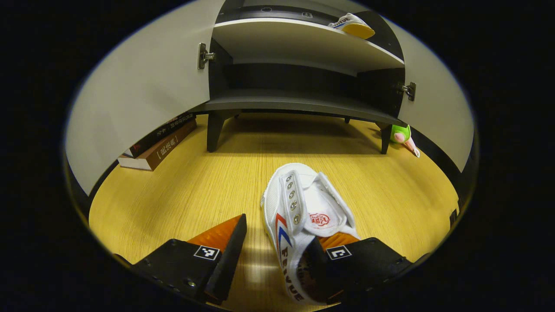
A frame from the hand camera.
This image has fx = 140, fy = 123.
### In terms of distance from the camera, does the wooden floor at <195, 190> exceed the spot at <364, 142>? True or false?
false

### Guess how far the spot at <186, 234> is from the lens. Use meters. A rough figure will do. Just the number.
0.13

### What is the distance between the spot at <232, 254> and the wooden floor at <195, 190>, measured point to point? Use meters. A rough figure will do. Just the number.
0.15

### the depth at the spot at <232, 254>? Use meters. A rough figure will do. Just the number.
0.08

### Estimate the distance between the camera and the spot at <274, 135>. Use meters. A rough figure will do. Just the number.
0.36

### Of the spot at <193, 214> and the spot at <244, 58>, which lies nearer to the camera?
spot at <193, 214>

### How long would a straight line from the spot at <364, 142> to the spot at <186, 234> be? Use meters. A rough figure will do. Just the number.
0.47

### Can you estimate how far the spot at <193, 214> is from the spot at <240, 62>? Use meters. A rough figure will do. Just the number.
0.48

